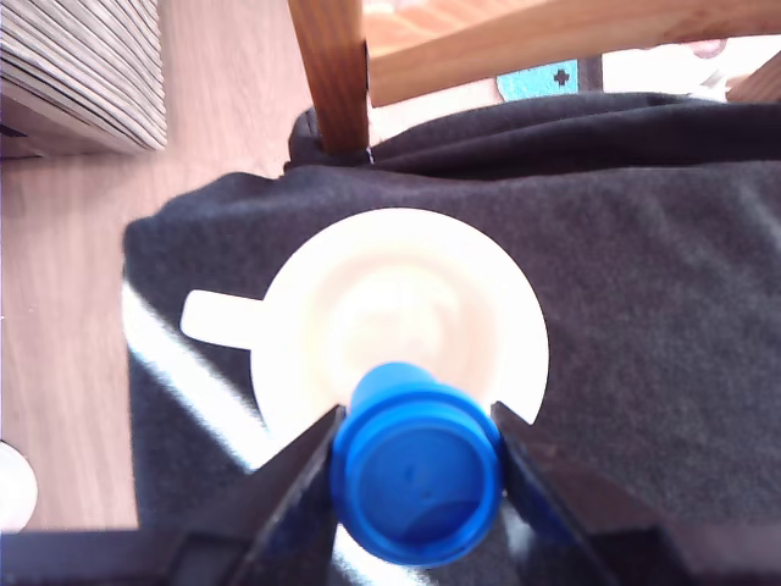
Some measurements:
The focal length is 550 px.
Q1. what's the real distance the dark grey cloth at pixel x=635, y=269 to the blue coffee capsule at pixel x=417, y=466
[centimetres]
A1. Approximately 17.3 centimetres

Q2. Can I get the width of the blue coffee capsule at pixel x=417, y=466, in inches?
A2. Approximately 1.3 inches

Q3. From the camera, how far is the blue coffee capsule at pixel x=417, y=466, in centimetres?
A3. Approximately 9.7 centimetres

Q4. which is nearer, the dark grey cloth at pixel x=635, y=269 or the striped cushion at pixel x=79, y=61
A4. The dark grey cloth

